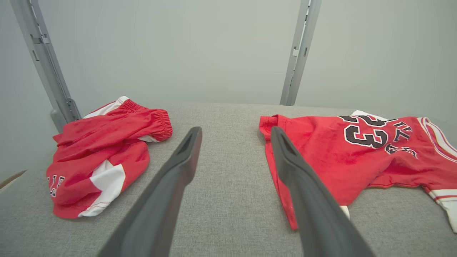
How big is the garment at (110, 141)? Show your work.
Real span ≈ 18.2 cm
Edges: (51, 198), (146, 108)
Apparent span = √((146 - 51)² + (198 - 108)²) = 131 px
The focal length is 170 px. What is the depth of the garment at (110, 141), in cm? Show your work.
Depth = focal length · real span / apparent span = 170 · 18.2 / 131 = 23.6 cm
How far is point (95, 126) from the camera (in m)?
0.29
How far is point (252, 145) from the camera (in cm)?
32.1
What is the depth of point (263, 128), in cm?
33.8
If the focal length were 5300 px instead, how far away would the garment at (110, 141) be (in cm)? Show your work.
Depth = focal length · real span / apparent span = 5300 · 18.2 / 131 = 736.3 cm
